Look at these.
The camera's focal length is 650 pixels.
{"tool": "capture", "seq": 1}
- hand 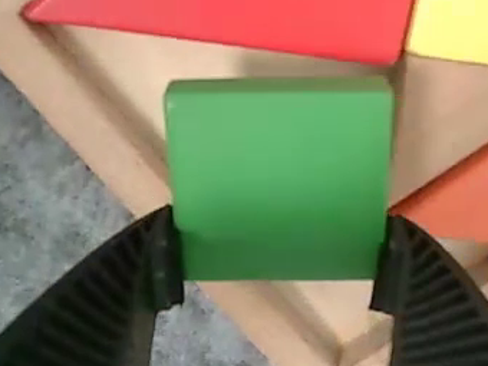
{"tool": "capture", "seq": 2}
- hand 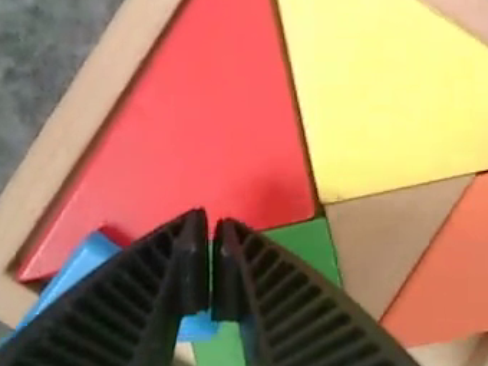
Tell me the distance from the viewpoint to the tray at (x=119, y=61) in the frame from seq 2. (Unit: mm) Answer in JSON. {"result_mm": 144}
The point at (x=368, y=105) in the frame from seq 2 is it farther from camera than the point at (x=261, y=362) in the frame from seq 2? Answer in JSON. {"result": true}
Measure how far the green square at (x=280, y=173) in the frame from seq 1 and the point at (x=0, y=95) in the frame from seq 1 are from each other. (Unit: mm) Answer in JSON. {"result_mm": 61}
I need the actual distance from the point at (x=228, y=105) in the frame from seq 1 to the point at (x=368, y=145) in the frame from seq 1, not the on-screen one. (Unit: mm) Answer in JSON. {"result_mm": 25}
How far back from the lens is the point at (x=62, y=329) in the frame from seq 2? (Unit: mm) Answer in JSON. {"result_mm": 95}
